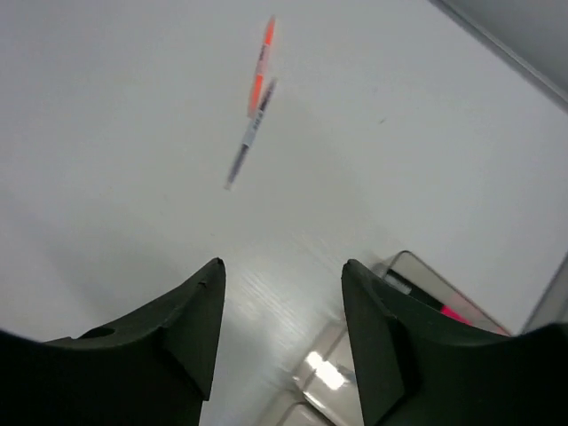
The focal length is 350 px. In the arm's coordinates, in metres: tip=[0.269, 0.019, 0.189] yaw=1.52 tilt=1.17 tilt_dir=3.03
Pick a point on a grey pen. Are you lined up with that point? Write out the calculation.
Grey pen: at (248, 138)
Where the gripper would land if lowered vertically: (256, 303)
Gap right in the image ~ -0.012 m
Gap up in the image ~ 0.183 m
Image right, in the arm's axes = (cos(yaw), sin(yaw)) = (cos(1.52), sin(1.52)) = (0.051, 0.999)
Image up, in the arm's axes = (-sin(yaw), cos(yaw)) = (-0.999, 0.051)
Move = gap right * image right + gap up * image up = -0.012 * (0.051, 0.999) + 0.183 * (-0.999, 0.051) = (-0.183, -0.003) m
Goal = tip + move = (0.269, 0.019) + (-0.183, -0.003) = (0.086, 0.016) m
Distance to move = sqrt((-0.183)**2 + (-0.003)**2) = 0.183 m
Lined up (within 0.02 m)? 0.183 >= 0.02, so no
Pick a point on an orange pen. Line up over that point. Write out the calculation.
Orange pen: at (262, 67)
Where the gripper would land if lowered vertically: (256, 303)
Gap right in the image ~ 0.000 m
Gap up in the image ~ 0.280 m
Image right, in the arm's axes = (cos(yaw), sin(yaw)) = (cos(1.52), sin(1.52)) = (0.051, 0.999)
Image up, in the arm's axes = (-sin(yaw), cos(yaw)) = (-0.999, 0.051)
Move = gap right * image right + gap up * image up = 0.000 * (0.051, 0.999) + 0.280 * (-0.999, 0.051) = (-0.280, 0.014) m
Goal = tip + move = (0.269, 0.019) + (-0.280, 0.014) = (-0.011, 0.033) m
Distance to move = sqrt((-0.280)**2 + 0.014**2) = 0.280 m
Lined up already (within 0.02 m)? 0.280 >= 0.02, so no
